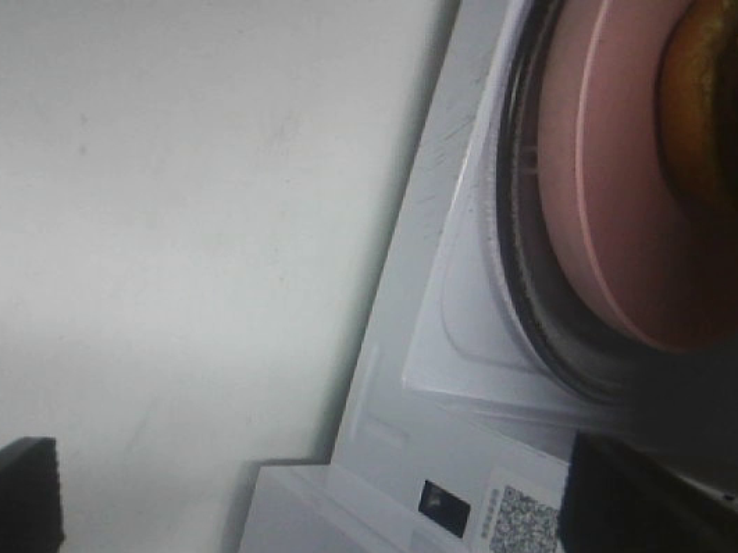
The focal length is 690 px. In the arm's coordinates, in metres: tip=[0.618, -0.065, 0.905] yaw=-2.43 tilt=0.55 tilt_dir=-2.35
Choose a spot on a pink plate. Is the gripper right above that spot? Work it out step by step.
Pink plate: pixel (666, 278)
Where the gripper would land: (76, 277)
Offset right in the image ~ 0.247 m
Offset up in the image ~ -0.019 m
Image right, in the arm's axes = (cos(yaw), sin(yaw)) = (cos(-2.43), sin(-2.43)) = (-0.757, -0.653)
Image up, in the arm's axes = (-sin(yaw), cos(yaw)) = (0.653, -0.757)
Move = offset right * image right + offset up * image up = 0.247 * (-0.757, -0.653) + (-0.019) * (0.653, -0.757) = (-0.199, -0.147) m
Target = tip + move = (0.618, -0.065) + (-0.199, -0.147) = (0.419, -0.212) m
Distance to move = sqrt((-0.199)**2 + (-0.147)**2) = 0.247 m
Lined up (within 0.02 m)? 0.247 >= 0.02, so no
